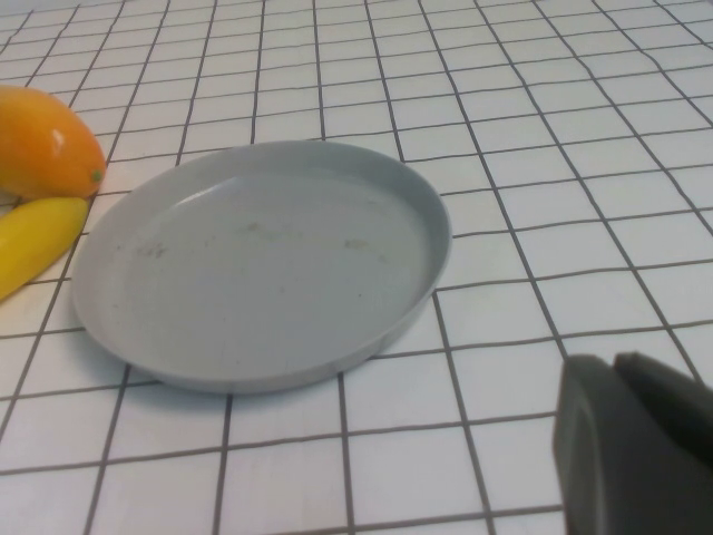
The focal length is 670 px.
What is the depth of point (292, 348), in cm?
31.1
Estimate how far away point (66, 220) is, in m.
0.384
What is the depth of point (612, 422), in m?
0.091
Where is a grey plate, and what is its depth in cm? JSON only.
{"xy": [262, 262], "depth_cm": 35.8}
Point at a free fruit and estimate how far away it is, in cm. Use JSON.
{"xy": [45, 138], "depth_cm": 38.4}
